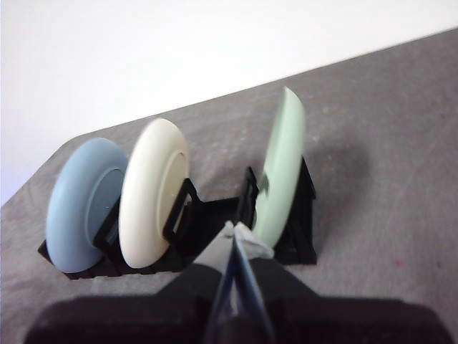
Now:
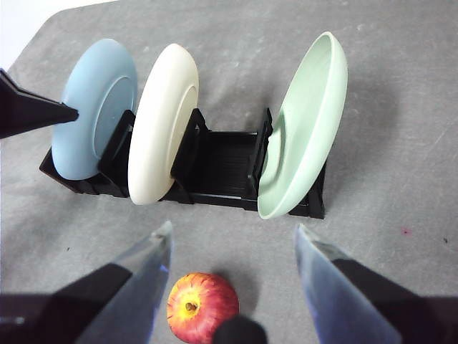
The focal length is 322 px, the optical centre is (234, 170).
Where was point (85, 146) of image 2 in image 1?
[83, 216]
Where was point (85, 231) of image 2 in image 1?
hidden
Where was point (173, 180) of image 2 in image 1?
[167, 243]
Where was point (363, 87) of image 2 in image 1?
[335, 150]
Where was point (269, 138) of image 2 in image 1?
[256, 199]
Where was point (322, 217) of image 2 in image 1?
[315, 263]
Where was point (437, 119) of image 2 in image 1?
[405, 164]
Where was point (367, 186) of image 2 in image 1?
[353, 228]
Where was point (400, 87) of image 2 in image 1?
[367, 146]
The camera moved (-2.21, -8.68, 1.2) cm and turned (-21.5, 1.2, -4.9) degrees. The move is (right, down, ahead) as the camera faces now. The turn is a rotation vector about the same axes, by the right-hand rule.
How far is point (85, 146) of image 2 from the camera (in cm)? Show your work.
Match in image 1: (83, 216)
Lens distortion: small
With the camera's turn undone = (83, 216) rotated by (21.5, -1.2, 4.9) degrees = (72, 79)
Parallax in y = 79 − 146 = -67 px
Pixels from centre = 79 − 170 = -91 px
Depth = (focal length × move down − pixels from centre × move ahead) / parallax = (322 × (-8.68) − (-91) × 1.2) / (-67) = (-2794.96 − (-109.2)) / (-67) = -2685.76 / (-67) = 40.1 cm
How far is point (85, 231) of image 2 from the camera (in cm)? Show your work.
Match in image 1: hidden, so can't triangulate
Depth ≈ 48.2 cm
